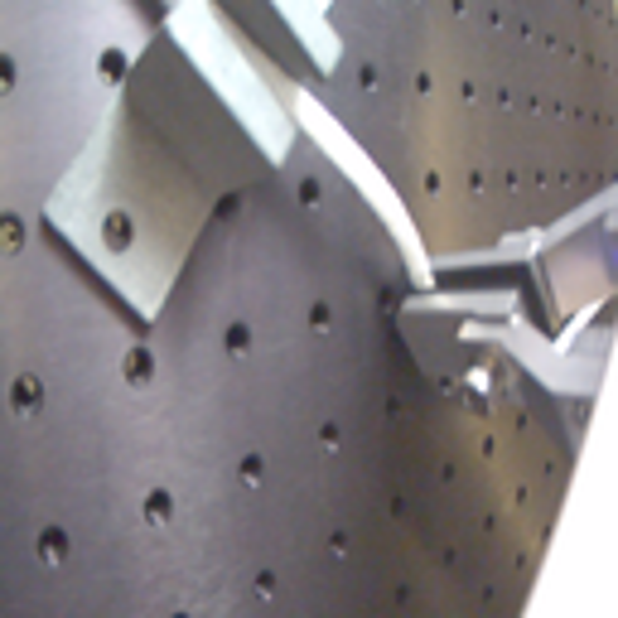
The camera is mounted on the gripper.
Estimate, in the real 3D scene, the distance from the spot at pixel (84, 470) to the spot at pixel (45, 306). roughly 2.7 cm
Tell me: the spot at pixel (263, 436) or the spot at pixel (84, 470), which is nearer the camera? the spot at pixel (84, 470)
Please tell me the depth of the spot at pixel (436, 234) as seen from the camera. roughly 15.9 cm
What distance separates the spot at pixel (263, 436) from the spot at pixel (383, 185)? roughly 5.5 cm
